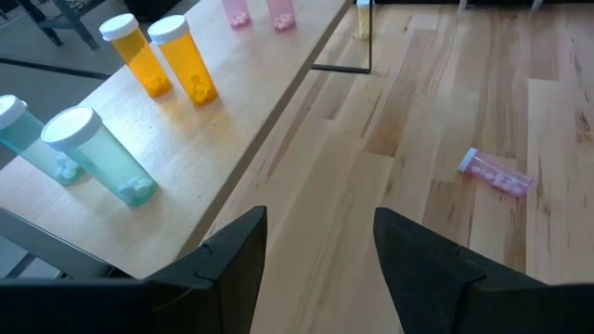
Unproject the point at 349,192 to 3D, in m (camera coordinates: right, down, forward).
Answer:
(0.056, 0.026, 0.337)

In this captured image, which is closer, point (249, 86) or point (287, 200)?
point (249, 86)

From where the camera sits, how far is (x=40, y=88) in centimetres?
255.0

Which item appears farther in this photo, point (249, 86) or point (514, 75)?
point (514, 75)

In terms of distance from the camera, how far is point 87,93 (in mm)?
2338

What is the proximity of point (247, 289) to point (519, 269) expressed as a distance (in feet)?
0.911

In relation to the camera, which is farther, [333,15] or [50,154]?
[333,15]

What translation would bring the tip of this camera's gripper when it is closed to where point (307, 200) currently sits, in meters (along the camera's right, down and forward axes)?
(0.000, 0.016, 0.231)

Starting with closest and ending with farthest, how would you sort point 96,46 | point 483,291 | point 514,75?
point 483,291 → point 514,75 → point 96,46

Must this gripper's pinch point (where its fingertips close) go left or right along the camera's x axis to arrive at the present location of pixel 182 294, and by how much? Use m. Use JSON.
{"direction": "left", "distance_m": 0.026}

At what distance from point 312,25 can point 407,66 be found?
0.748 ft

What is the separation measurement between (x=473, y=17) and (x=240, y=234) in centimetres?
58.9

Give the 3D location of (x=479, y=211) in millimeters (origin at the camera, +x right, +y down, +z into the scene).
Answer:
(178, 41, 295)

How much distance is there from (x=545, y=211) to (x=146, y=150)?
35.5 cm

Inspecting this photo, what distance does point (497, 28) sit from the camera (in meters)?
0.470

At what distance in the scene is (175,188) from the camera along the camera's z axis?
0.189m

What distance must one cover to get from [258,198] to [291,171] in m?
0.053

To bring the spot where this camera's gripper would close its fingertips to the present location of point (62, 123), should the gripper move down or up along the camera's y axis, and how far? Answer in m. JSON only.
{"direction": "up", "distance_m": 0.042}

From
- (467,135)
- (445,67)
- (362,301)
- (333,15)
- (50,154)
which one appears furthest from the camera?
(445,67)

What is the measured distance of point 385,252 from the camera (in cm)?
9.5

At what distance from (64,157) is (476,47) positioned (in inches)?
20.64

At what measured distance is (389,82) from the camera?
17.34 inches

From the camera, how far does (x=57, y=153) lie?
20.2cm

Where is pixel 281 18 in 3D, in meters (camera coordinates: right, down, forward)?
(-0.017, -0.145, 0.286)

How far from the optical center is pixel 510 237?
0.274 metres

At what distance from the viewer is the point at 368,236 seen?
0.302 meters

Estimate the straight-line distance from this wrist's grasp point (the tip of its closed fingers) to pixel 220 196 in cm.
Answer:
9.3
